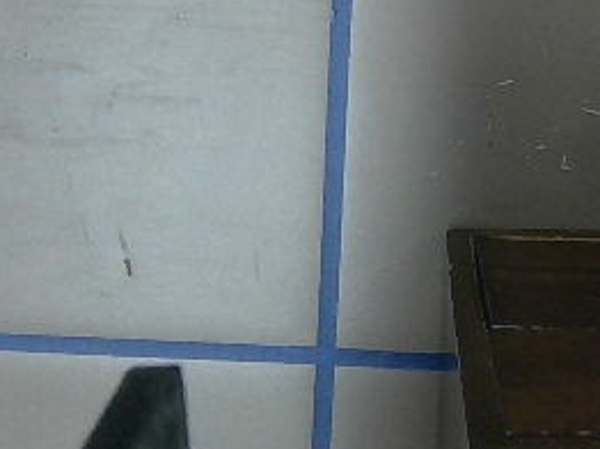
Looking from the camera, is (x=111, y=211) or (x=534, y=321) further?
(x=111, y=211)

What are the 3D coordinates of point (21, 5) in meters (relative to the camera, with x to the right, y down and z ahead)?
(-0.132, -0.105, 0.524)

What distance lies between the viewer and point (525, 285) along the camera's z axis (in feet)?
1.545

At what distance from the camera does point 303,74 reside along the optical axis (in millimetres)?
521

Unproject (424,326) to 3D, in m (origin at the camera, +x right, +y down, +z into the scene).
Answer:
(0.065, 0.052, 0.558)

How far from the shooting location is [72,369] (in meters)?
0.586

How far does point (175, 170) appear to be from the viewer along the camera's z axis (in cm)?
54.4

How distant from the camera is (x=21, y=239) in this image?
56.4 cm

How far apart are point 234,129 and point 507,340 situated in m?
0.184

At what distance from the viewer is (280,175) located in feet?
1.768

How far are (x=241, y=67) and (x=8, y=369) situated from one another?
205 mm

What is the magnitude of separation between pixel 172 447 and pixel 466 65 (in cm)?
39.3

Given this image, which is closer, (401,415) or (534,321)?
(534,321)

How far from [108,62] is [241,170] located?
0.083 metres

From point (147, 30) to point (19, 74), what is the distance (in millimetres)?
67

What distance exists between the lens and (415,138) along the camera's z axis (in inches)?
20.68

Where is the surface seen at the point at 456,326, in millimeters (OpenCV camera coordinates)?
(63, 41, 433)

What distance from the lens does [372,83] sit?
51.8cm

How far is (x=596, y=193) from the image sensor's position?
52.4 cm

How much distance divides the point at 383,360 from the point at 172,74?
18.2 cm
